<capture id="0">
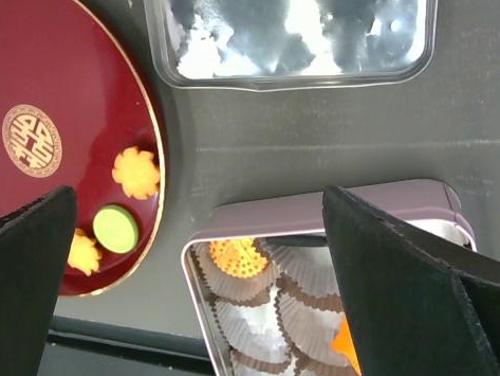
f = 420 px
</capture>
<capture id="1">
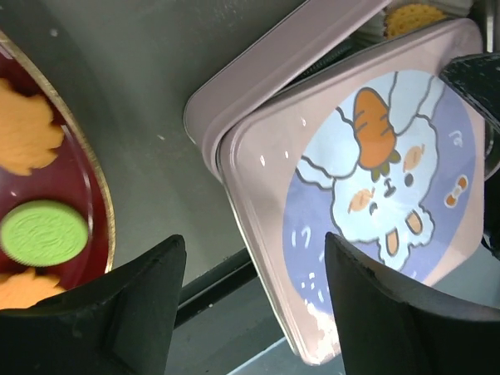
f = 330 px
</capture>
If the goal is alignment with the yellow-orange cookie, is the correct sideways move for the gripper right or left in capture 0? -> Left
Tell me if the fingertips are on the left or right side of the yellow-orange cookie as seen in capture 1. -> Right
